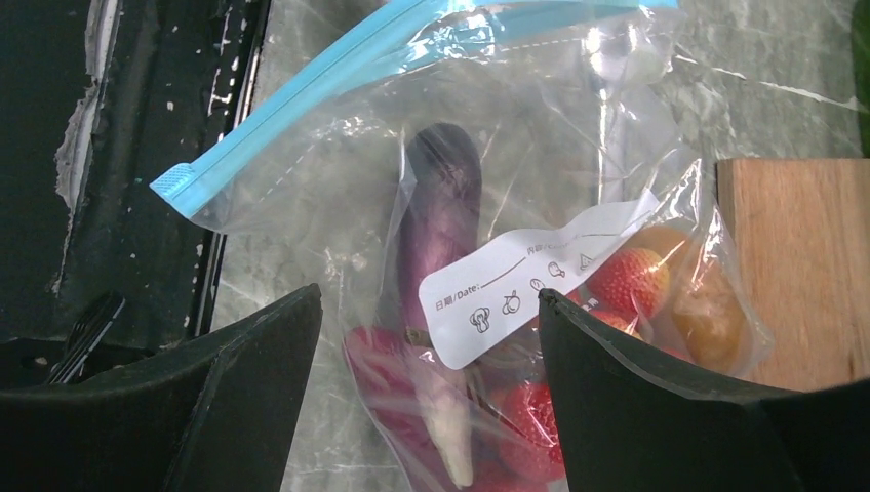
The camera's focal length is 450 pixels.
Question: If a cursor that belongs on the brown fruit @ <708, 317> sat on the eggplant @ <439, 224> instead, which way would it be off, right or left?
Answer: left

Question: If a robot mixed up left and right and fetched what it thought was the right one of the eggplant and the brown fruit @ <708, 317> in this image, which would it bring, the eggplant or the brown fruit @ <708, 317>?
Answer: the eggplant

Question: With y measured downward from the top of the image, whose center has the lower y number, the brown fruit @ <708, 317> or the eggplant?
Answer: the eggplant

